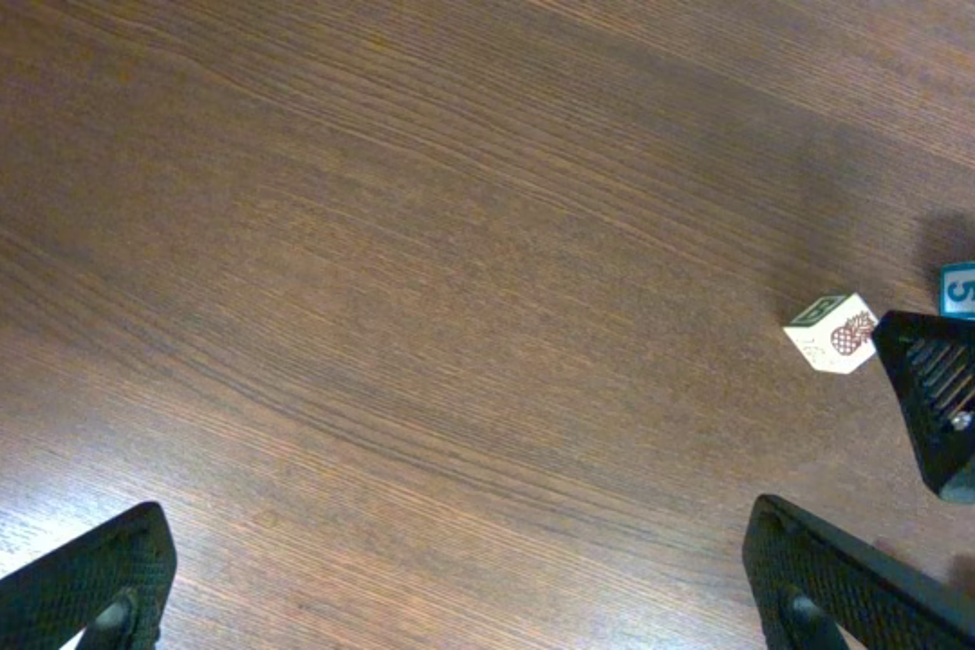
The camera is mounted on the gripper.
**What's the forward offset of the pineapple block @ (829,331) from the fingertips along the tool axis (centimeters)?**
19.5

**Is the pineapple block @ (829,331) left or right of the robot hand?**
right

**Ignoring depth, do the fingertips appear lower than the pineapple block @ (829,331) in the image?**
yes

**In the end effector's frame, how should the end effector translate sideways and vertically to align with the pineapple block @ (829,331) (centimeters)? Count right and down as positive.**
18.7, 6.1

